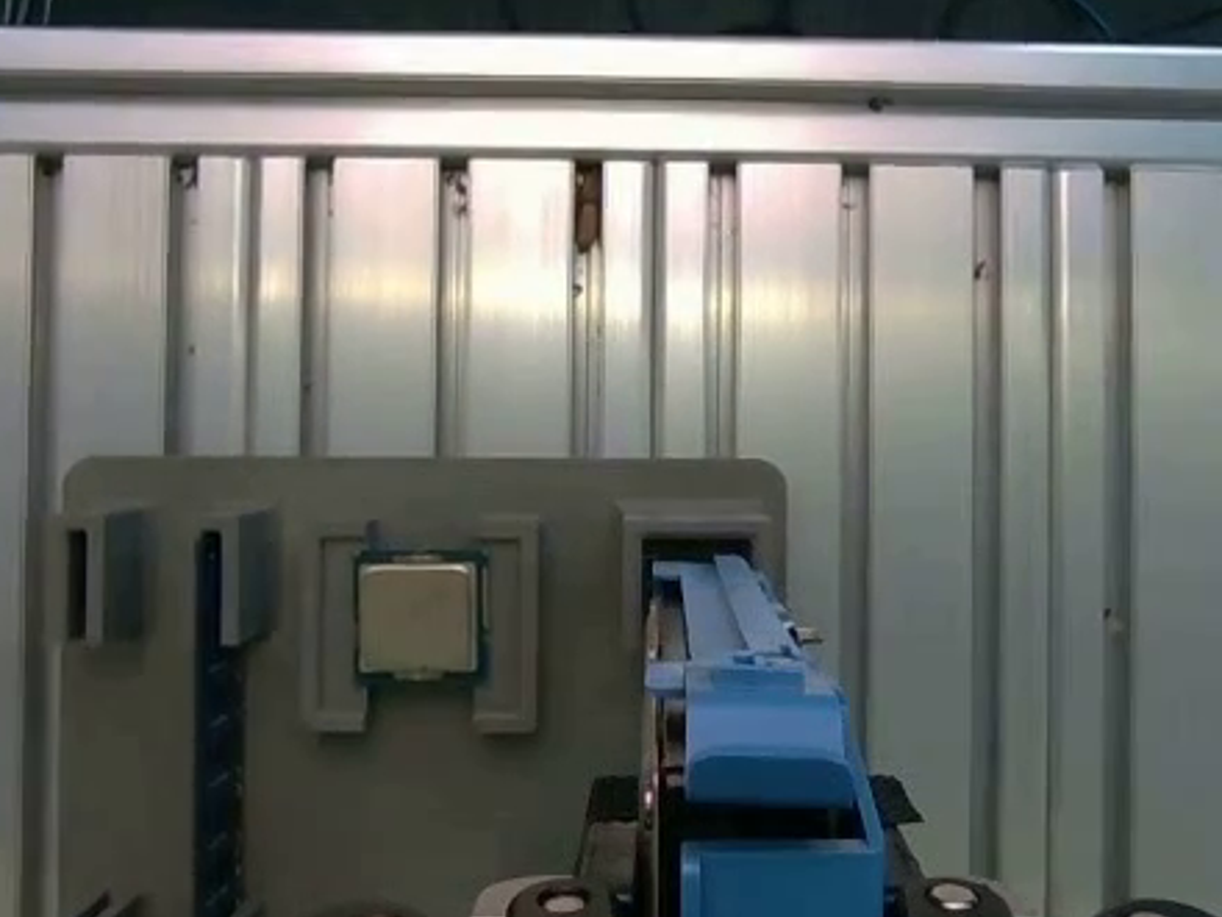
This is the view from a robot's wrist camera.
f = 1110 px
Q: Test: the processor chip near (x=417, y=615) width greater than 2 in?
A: No.
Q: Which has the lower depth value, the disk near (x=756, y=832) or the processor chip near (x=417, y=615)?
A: The disk.
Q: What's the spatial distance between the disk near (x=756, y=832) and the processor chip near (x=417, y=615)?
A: Roughly 19.7 cm.
